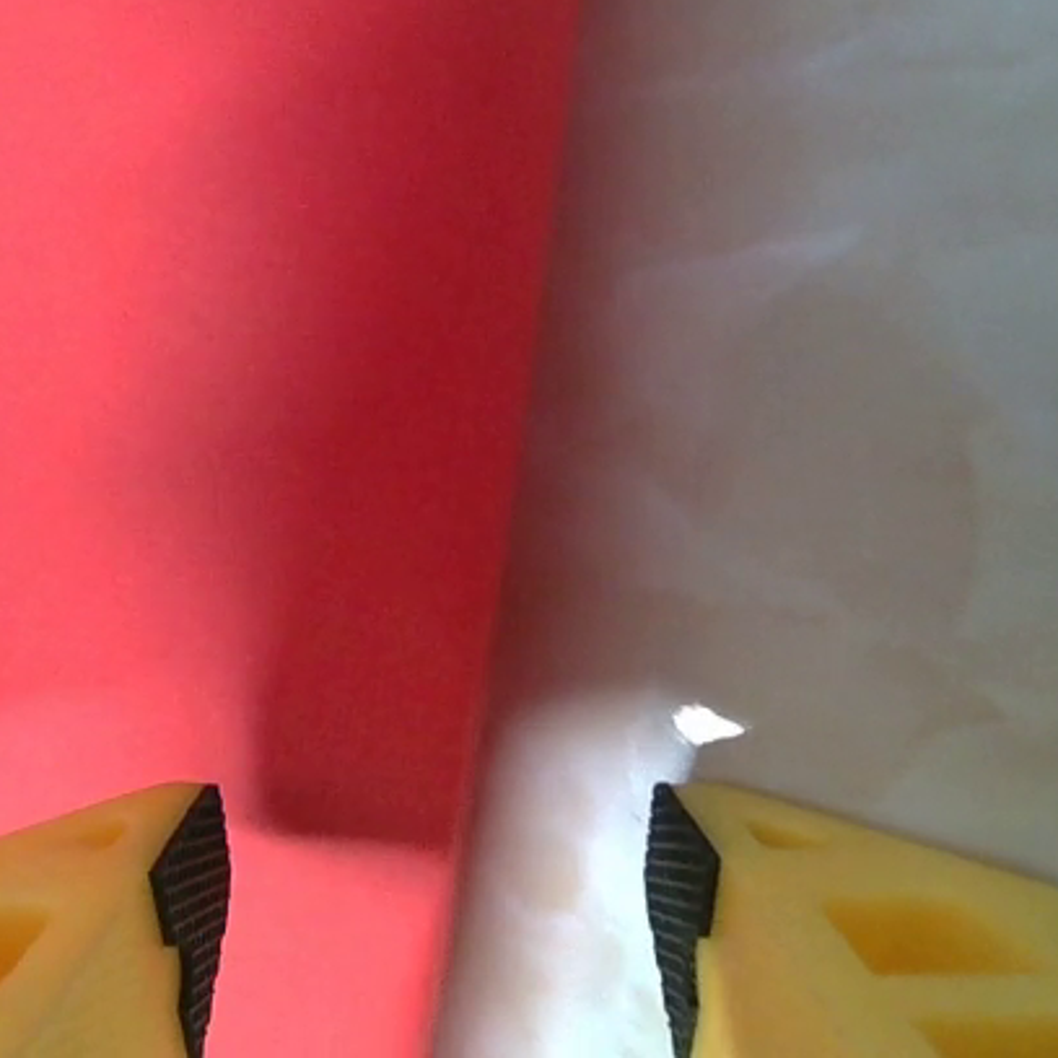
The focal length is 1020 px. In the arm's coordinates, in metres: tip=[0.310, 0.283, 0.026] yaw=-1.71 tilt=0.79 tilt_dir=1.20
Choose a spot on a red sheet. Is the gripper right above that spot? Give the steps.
Red sheet: at (79, 175)
Going straight down, the gripper lands at: (548, 760)
Offset right in the image ≈ -0.045 m
Offset up in the image ≈ 0.057 m
Image right, in the arm's axes = (cos(yaw), sin(yaw)) = (cos(-1.71), sin(-1.71)) = (-0.139, -0.990)
Image up, in the arm's axes = (-sin(yaw), cos(yaw)) = (0.990, -0.139)
Move = offset right · image right + offset up · image up = -0.045 · (-0.139, -0.990) + 0.057 · (0.990, -0.139) = (0.063, 0.037) m
Goal = tip + move = (0.310, 0.283) + (0.063, 0.037) = (0.373, 0.320) m
Length of the move = √(0.063² + 0.037²) = 0.073 m
Lined up (within 0.02 m)? 0.073 ≥ 0.02, so no
